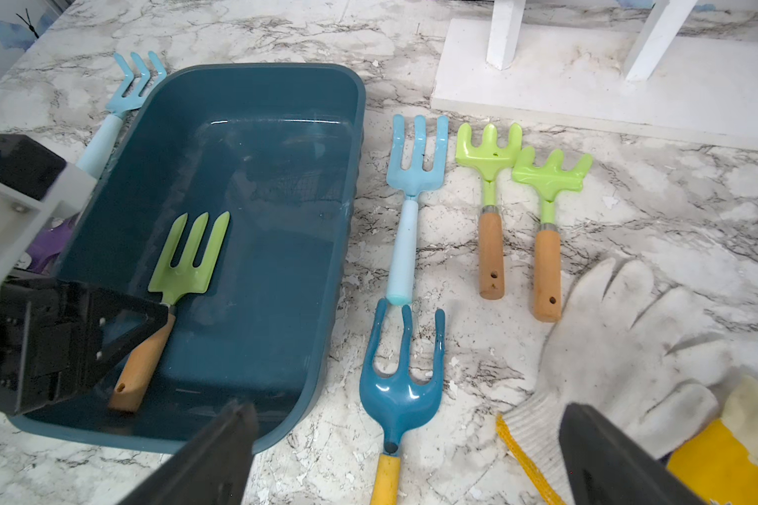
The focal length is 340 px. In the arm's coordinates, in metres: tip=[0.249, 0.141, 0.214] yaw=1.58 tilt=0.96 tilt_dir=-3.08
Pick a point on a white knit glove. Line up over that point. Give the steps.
White knit glove: at (617, 365)
Where the gripper would land: (416, 431)
Gap right in the picture ≈ 0.166 m
Gap up in the picture ≈ 0.046 m
Picture right, in the arm's axes = (cos(yaw), sin(yaw)) = (cos(1.58), sin(1.58)) = (-0.009, 1.000)
Picture up, in the arm's axes = (-sin(yaw), cos(yaw)) = (-1.000, -0.009)
Move = gap right * picture right + gap up * picture up = 0.166 * (-0.009, 1.000) + 0.046 * (-1.000, -0.009) = (-0.047, 0.166) m
New position = tip + move = (0.249, 0.141) + (-0.047, 0.166) = (0.202, 0.307) m
Distance to move = sqrt((-0.047)^2 + 0.166^2) = 0.173 m
Lined up before the move (within 0.02 m)? 0.173 >= 0.02, so no
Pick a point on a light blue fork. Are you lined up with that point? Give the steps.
Light blue fork: at (411, 180)
Where the gripper would land: (416, 431)
Gap right in the picture ≈ -0.002 m
Gap up in the picture ≈ 0.228 m
Picture right, in the arm's axes = (cos(yaw), sin(yaw)) = (cos(1.58), sin(1.58)) = (-0.009, 1.000)
Picture up, in the arm's axes = (-sin(yaw), cos(yaw)) = (-1.000, -0.009)
Move = gap right * picture right + gap up * picture up = -0.002 * (-0.009, 1.000) + 0.228 * (-1.000, -0.009) = (-0.228, -0.004) m
New position = tip + move = (0.249, 0.141) + (-0.228, -0.004) = (0.021, 0.137) m
Distance to move = sqrt((-0.228)^2 + (-0.004)^2) = 0.228 m
Lined up (within 0.02 m)? 0.228 >= 0.02, so no
